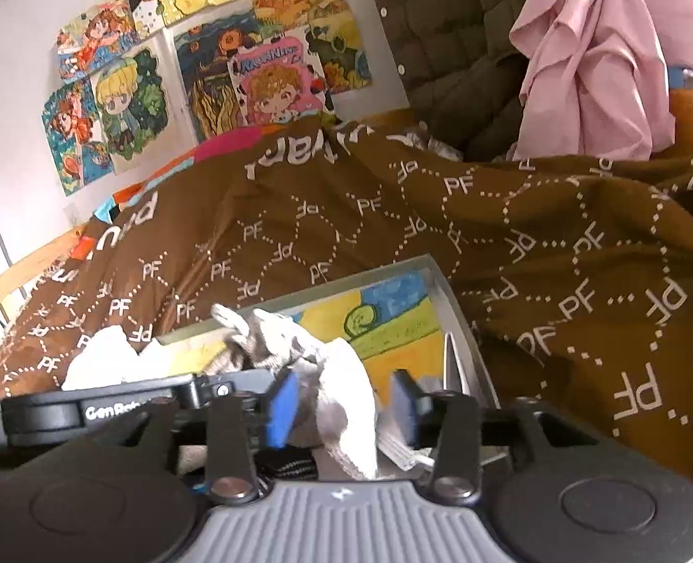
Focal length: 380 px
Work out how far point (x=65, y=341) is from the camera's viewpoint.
442 mm
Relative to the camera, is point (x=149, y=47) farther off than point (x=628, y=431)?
yes
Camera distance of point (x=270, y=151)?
596 mm
